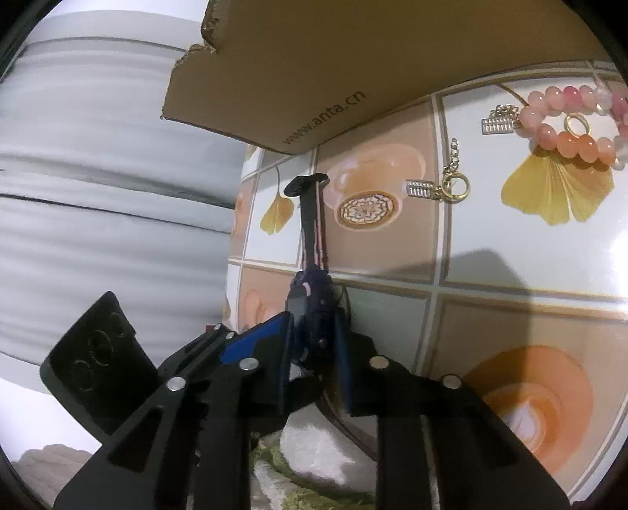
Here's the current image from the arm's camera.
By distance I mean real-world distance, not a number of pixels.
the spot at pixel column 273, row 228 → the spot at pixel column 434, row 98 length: 16 cm
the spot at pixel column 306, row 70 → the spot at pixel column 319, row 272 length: 11 cm
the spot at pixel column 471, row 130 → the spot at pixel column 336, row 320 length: 11 cm
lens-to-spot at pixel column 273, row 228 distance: 20 cm
